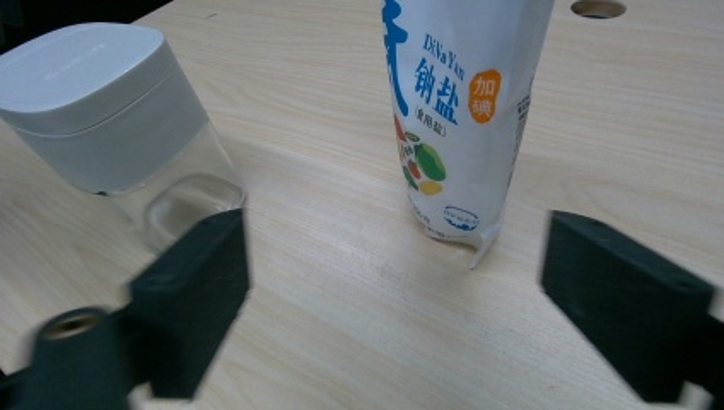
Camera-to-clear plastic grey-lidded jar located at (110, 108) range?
6.2 in

